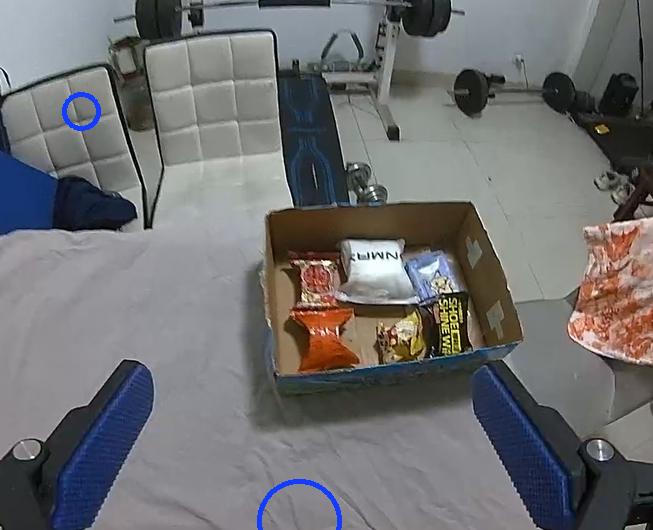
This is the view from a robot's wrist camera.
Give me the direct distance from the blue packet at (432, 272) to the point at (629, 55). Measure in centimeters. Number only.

320.2

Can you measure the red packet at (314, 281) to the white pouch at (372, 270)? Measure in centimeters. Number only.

9.0

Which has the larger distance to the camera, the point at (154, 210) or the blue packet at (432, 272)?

point at (154, 210)

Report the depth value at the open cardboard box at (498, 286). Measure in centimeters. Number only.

57.4

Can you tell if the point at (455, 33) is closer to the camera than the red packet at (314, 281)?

No.

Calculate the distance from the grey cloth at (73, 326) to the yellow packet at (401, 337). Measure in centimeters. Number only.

52.5

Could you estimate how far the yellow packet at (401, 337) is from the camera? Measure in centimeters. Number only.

56.3

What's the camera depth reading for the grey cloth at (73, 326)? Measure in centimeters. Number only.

58.3

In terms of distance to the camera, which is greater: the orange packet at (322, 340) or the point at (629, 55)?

point at (629, 55)

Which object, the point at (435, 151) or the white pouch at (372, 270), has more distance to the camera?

point at (435, 151)

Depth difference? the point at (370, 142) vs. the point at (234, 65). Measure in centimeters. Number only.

98.4

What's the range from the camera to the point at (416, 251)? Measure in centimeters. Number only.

70.5

